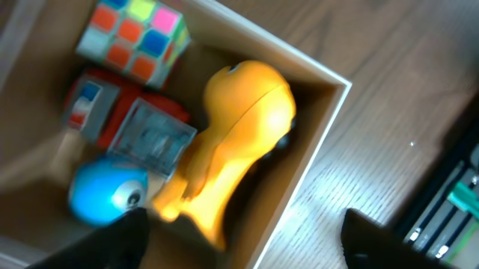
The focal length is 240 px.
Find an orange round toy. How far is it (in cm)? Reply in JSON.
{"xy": [250, 105], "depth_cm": 15.4}
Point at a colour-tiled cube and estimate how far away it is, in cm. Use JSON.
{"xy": [135, 39], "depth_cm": 17.3}
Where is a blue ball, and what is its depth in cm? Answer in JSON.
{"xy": [108, 187], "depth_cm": 18.3}
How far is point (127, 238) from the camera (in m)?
0.08
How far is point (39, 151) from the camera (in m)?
0.20
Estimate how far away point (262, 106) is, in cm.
15.4
